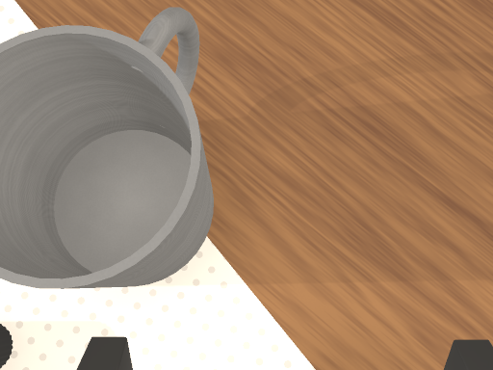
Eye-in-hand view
How far across, left or right, is the mug from the jaws? Round it.
Left 9cm
How far across, left or right, is the point at (466,234) from the jaws? Round it.
Right 11cm
How far across, left or right, is the point at (36,183) from the jaws? Round it.
Left 11cm
How far across, left or right, is the point at (160,181) from the jaws? Round it.
Left 6cm
How far from the camera would you say the mug is? Round it.
Around 26cm
Compute the distance along the gripper's forward axis from the finger tips to the point at (466,234). Round it.
Around 13cm
Along the approach direction, how far is the point at (36,183) past the fingertips? Round it.
Around 12cm
